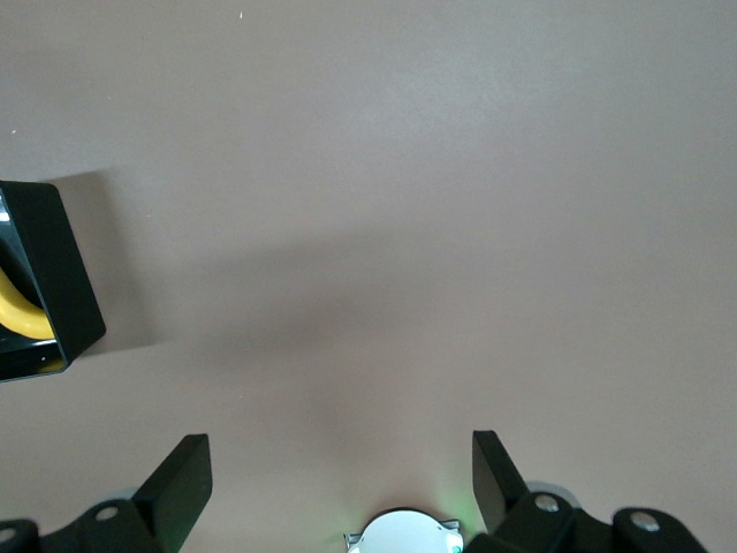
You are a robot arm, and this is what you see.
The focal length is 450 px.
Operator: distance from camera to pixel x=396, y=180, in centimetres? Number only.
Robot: 58.3
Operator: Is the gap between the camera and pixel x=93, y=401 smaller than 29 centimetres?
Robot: no
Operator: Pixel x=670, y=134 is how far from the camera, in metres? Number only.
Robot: 0.559
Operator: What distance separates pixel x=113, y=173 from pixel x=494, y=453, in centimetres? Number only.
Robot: 62.6
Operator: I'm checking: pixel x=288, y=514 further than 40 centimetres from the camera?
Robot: yes
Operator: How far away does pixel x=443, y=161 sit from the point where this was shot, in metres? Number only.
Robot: 0.575
